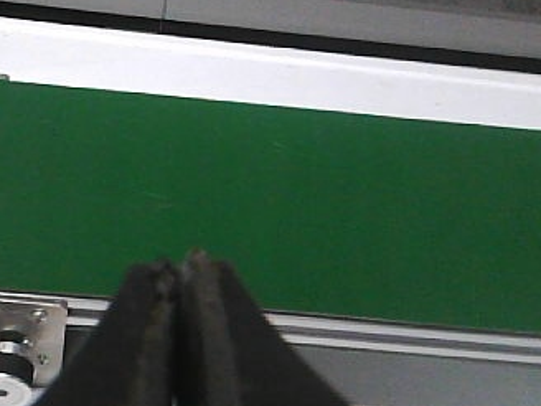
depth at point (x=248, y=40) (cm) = 65
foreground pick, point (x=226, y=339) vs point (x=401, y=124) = point (x=226, y=339)
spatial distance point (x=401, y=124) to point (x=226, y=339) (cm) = 41
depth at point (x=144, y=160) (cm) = 43
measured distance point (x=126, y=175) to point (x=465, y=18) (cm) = 34
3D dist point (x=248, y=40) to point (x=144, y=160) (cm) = 25
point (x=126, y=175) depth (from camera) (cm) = 42
